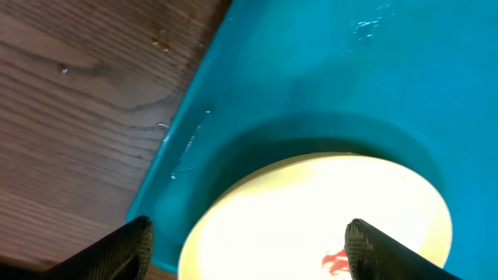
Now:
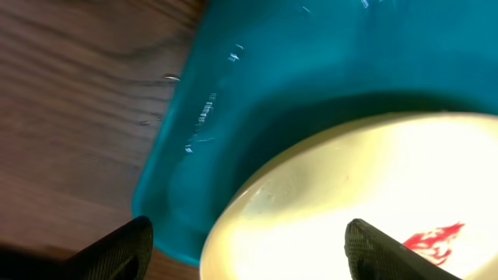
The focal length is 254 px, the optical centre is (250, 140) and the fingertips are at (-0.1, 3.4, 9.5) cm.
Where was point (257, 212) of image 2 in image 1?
[223, 226]
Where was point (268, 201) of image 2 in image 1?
[231, 216]
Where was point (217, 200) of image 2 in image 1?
[193, 217]
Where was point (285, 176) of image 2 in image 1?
[245, 195]
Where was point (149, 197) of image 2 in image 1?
[139, 213]
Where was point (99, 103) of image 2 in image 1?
[107, 141]
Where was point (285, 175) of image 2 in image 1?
[246, 194]
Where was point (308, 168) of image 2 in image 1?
[261, 191]
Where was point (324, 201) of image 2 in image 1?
[269, 219]
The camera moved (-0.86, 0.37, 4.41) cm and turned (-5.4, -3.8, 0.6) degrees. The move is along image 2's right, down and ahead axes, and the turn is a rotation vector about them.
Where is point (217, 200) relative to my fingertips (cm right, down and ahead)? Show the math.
Same point in image 1: (193, 217)
Lens distortion: small, but the point shifts too little to triangulate reliably
Estimated depth ≈ 14.2 cm
Right of the camera = (x - centre x) × depth / focal length = (217 - 250) × 14.2 / 254 = -1.8 cm
Down from the camera = (y - centre y) × depth / focal length = (200 - 140) × 14.2 / 254 = 3.4 cm
From the fingertips = (right, down, depth) - fingertips = (-1.8, 3.4, 14.2) - (-0.1, 3.4, 9.5) = (-1.7, 0.0, 4.7) cm
Would the fingertips close on that exact spot? no
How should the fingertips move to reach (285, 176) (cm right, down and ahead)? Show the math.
Same point in image 1: (245, 195)
Lens distortion: small
With the camera's turn undone = (245, 195) rotated by (5.4, 3.8, -0.6) degrees = (262, 170)
Parallax in x = 262 - 285 = -23 px
Pixels from centre = 262 - 250 = 12 px
Depth = (focal length × move right - pixels from centre × move ahead) / parallax = (254 × (-0.86) - 12 × 4.41) / (-23) = (-218.44 - 52.92) / (-23) = -271.36 / (-23) = 11.8 cm
Right of the camera = (x - centre x) × depth / focal length = (285 - 250) × 11.8 / 254 = 1.6 cm
Down from the camera = (y - centre y) × depth / focal length = (176 - 140) × 11.8 / 254 = 1.7 cm
From the fingertips = (right, down, depth) - fingertips = (1.6, 1.7, 11.8) - (-0.1, 3.4, 9.5) = (1.7, -1.7, 2.3) cm
Would the fingertips close on that exact spot? no
